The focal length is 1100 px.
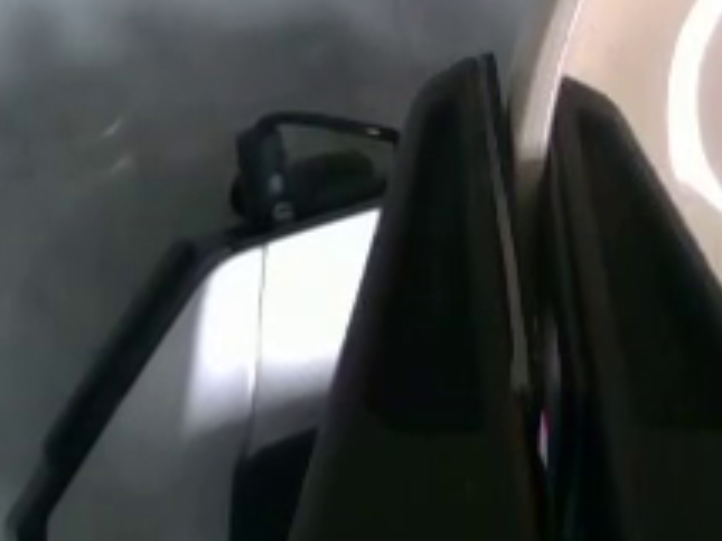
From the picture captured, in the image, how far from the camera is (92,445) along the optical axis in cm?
52.9

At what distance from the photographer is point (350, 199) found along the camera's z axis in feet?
1.793

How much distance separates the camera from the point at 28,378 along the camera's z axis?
729 mm

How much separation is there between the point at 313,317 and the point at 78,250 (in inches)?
9.82

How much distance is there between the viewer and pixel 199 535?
54.9 centimetres

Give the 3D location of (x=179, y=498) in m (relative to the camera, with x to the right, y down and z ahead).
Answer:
(-0.086, 0.108, 0.542)

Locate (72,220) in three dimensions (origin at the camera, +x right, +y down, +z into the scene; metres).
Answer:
(-0.186, -0.034, 0.719)

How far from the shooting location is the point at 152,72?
71.7cm

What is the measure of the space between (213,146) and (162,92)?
0.049 metres

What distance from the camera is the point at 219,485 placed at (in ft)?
1.790

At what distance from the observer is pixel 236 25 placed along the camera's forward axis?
730mm

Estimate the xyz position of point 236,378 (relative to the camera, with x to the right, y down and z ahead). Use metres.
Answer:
(-0.059, 0.050, 0.535)

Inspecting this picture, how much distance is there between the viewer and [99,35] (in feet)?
2.302

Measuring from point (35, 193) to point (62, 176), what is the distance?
0.064ft

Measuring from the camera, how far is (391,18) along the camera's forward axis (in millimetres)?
765
